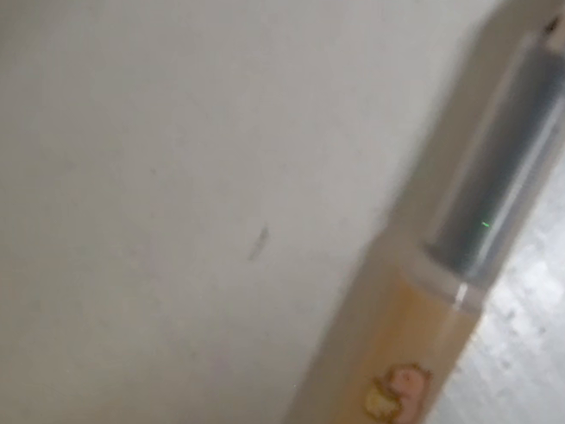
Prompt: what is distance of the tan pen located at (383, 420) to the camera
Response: 7.4 cm

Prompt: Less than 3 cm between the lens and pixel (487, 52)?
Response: no

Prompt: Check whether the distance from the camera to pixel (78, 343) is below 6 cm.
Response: no

